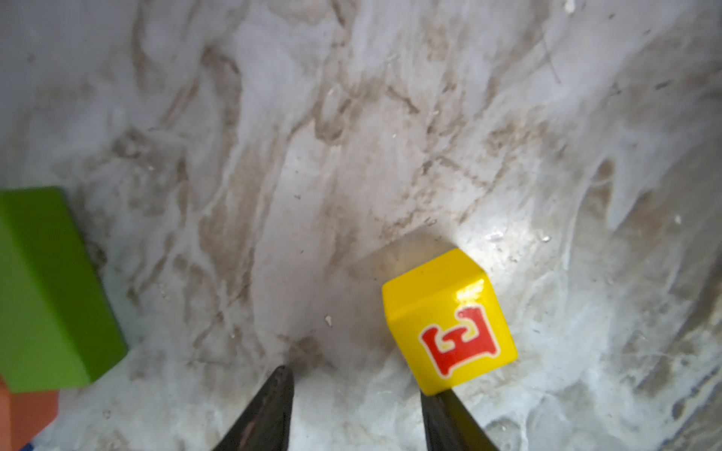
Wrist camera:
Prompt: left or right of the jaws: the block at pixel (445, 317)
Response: right

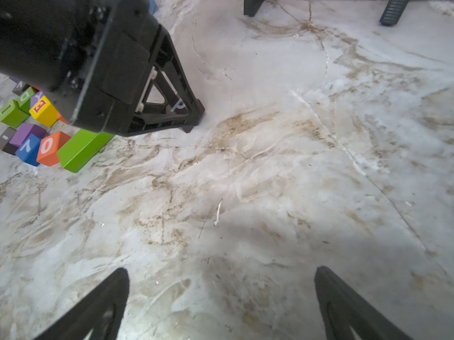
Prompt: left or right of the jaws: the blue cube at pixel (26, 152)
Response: left

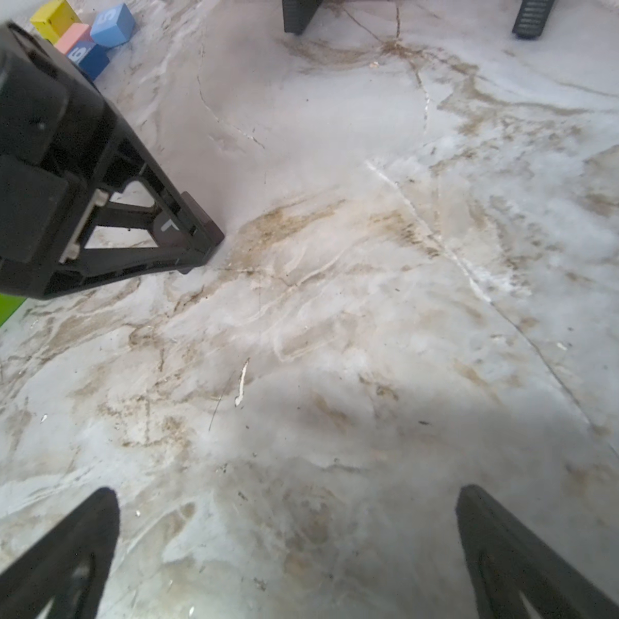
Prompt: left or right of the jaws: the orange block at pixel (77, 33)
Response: left

